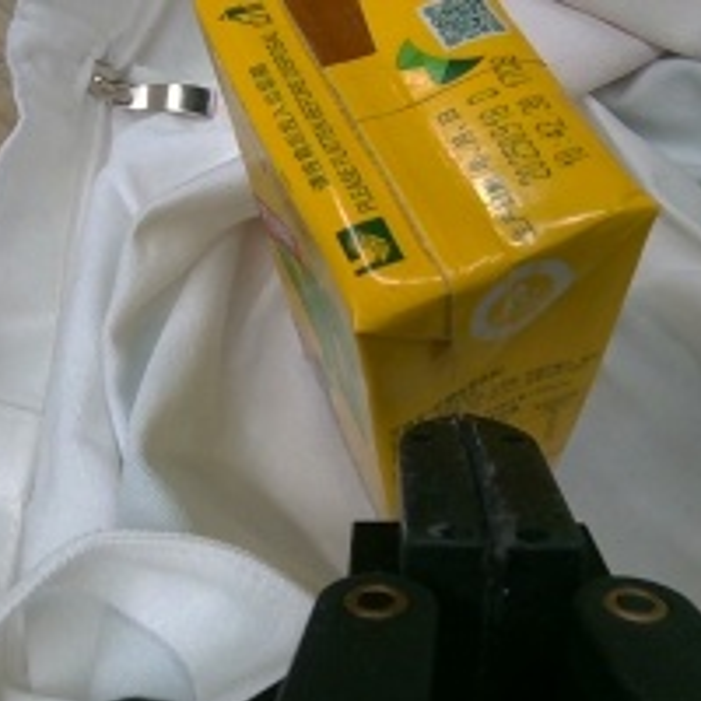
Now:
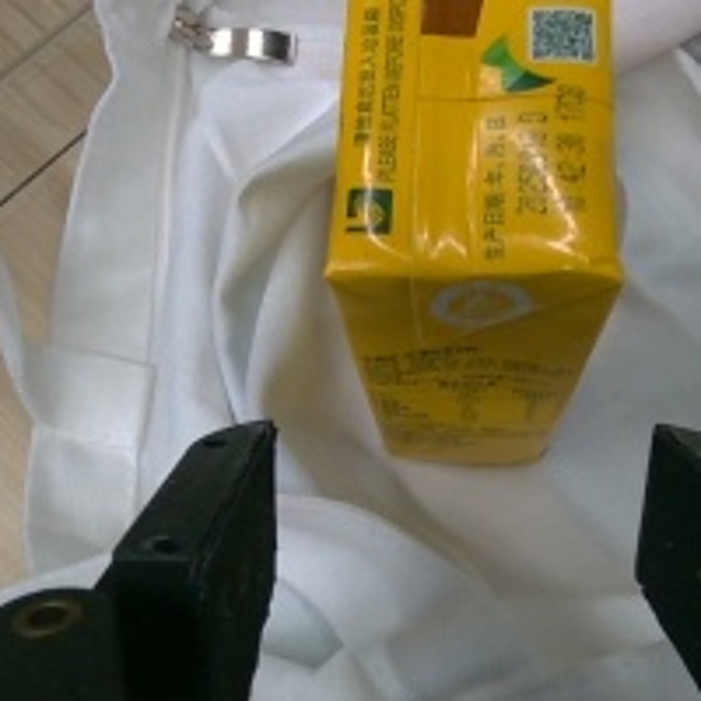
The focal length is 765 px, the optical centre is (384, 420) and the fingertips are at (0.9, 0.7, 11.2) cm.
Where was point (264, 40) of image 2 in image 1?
[184, 94]
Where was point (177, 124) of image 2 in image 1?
[92, 173]
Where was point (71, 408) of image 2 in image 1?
out of view
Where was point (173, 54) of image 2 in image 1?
[92, 108]
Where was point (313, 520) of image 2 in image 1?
[180, 559]
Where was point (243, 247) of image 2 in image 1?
[138, 282]
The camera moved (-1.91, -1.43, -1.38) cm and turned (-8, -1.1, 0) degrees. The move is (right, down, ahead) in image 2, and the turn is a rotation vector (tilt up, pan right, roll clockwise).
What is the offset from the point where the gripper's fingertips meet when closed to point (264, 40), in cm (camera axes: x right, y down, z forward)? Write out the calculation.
Same point in image 1: (184, 94)
Lens distortion: small
Corrected for the turn = (184, 94) rotated by (8, 1.1, 0) degrees = (185, -39)
Disparity in x = 185 - 264 = -79 px
Pixels from centre = 185 - 384 = -199 px
Depth = (focal length · move right - pixels from centre · move ahead) / disparity = (765 · (-1.91) - (-199) · (-1.38)) / (-79) = (-1461.15 - 274.62) / (-79) = -1735.77 / (-79) = 22.0 cm
Right of the camera = (x - centre x) · depth / focal length = (264 - 384) · 22.0 / 765 = -3.5 cm
Down from the camera = (y - centre y) · depth / focal length = (40 - 420) · 22.0 / 765 = -10.9 cm
Offset = (right, down, depth) - fingertips = (-3.5, -10.9, 22.0) - (0.9, 0.7, 11.2) = (-4.4, -11.6, 10.8) cm
Between the fingers? no
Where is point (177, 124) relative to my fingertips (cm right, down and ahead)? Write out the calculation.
Same point in image 1: (92, 173)
Lens distortion: small
Corrected for the turn = (92, 173) rotated by (8, 1.1, 0) degrees = (93, 51)
Disparity in x = 93 - 177 = -84 px
Pixels from centre = 93 - 384 = -291 px
Depth = (focal length · move right - pixels from centre · move ahead) / disparity = (765 · (-1.91) - (-291) · (-1.38)) / (-84) = (-1461.15 - 401.58) / (-84) = -1862.73 / (-84) = 22.2 cm
Right of the camera = (x - centre x) · depth / focal length = (177 - 384) · 22.2 / 765 = -6.0 cm
Down from the camera = (y - centre y) · depth / focal length = (124 - 420) · 22.2 / 765 = -8.6 cm
Offset = (right, down, depth) - fingertips = (-6.0, -8.6, 22.2) - (0.9, 0.7, 11.2) = (-6.9, -9.3, 11.0) cm
Between the fingers? no
